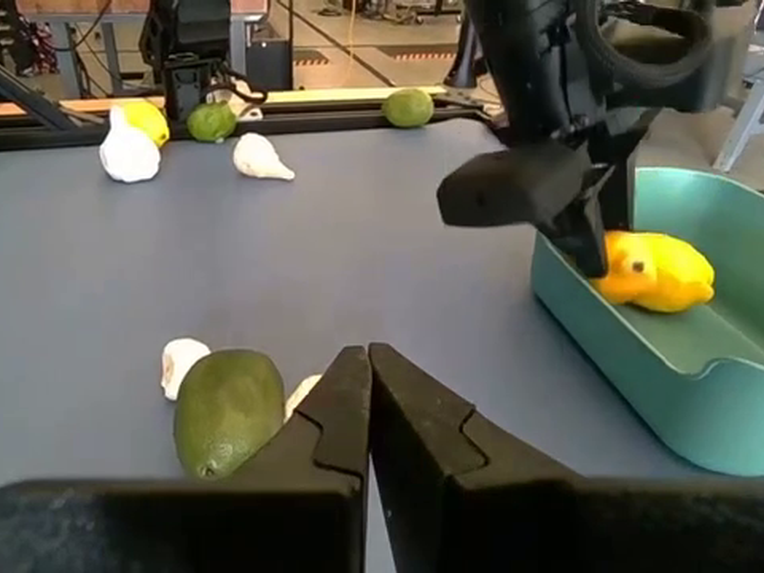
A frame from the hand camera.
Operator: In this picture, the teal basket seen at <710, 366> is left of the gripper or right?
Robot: right
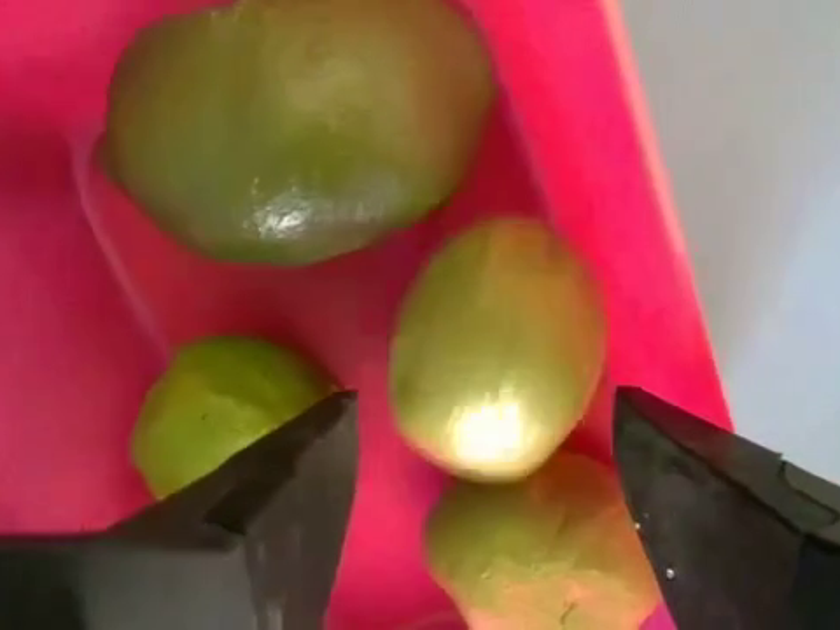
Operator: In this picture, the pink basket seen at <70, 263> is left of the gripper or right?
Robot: left
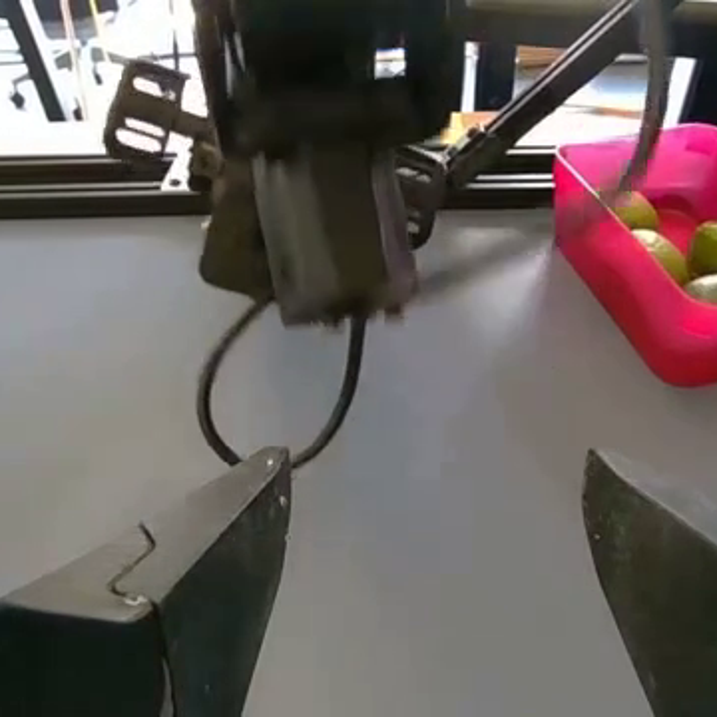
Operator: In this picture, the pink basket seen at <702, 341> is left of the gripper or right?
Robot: right
